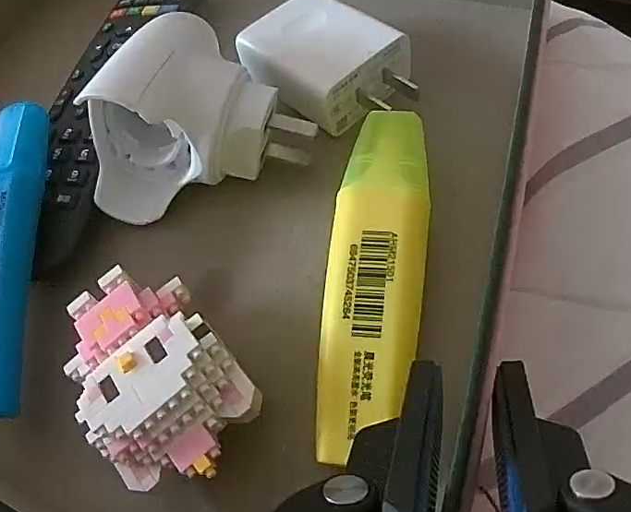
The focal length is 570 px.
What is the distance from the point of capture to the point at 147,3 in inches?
8.85

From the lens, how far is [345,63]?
0.173m

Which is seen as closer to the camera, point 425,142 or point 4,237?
point 4,237

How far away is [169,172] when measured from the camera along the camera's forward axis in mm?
175

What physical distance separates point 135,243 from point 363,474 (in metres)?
0.120

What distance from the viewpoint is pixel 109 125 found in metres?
0.167

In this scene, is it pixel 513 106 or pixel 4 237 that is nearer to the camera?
pixel 4 237

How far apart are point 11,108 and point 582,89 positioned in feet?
0.664

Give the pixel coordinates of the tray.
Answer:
[520,123]

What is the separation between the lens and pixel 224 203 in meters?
0.180

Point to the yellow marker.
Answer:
(371, 283)

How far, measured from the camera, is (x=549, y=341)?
14.1 centimetres

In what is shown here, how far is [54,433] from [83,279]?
0.050 meters

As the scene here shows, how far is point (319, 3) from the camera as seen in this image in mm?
191

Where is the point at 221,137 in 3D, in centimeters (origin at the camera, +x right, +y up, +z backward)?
(-2.8, 3.4, -16.2)

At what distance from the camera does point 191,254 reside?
0.173 m

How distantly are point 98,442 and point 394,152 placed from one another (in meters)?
0.111

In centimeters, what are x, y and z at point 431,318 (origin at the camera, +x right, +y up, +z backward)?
(3.0, -1.7, -14.8)

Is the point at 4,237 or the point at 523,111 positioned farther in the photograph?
the point at 4,237
